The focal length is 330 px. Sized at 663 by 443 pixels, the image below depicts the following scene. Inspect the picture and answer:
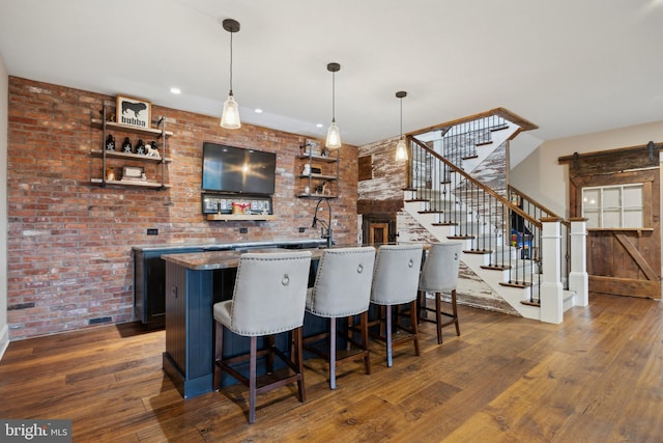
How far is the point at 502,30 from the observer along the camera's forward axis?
256 centimetres

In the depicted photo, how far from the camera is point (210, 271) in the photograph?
2.29 m

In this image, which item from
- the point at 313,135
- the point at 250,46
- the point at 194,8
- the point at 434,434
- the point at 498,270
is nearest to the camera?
the point at 434,434

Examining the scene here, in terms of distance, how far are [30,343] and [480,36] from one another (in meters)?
4.96

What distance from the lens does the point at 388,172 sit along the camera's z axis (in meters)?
5.79

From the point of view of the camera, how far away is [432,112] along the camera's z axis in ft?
14.6

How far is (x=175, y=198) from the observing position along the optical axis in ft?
14.1

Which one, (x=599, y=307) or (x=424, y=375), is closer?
(x=424, y=375)

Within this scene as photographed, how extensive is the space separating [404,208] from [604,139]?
136 inches

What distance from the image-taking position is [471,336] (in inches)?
134

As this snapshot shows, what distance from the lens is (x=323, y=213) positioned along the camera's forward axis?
590cm

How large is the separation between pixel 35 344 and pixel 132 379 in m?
1.54

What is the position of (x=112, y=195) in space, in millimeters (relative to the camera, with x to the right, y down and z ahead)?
(-2583, -305, 3859)

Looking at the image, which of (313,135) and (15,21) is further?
(313,135)

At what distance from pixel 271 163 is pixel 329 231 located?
2.31 meters

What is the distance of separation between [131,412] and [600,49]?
4.52m

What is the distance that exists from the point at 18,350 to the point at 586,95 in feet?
21.5

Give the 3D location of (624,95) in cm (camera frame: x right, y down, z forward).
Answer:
(346, -148, 387)

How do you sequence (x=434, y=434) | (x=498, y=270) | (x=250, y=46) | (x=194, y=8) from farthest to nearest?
(x=498, y=270)
(x=250, y=46)
(x=194, y=8)
(x=434, y=434)

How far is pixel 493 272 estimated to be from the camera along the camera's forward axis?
429 centimetres

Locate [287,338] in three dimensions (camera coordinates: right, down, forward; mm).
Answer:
(-362, 964, 2695)

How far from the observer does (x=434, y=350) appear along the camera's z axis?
3.02 m
